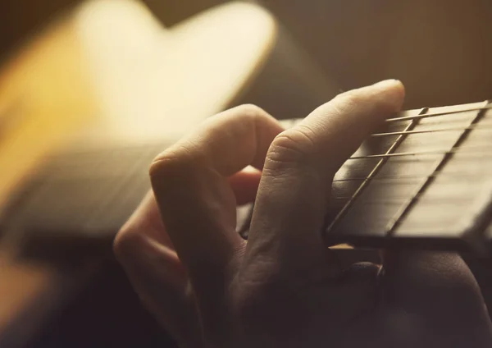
the fret wire @ (430, 178) z-depth (mm): 222
the fret wire @ (430, 178) tip-to-tip length (mm): 45
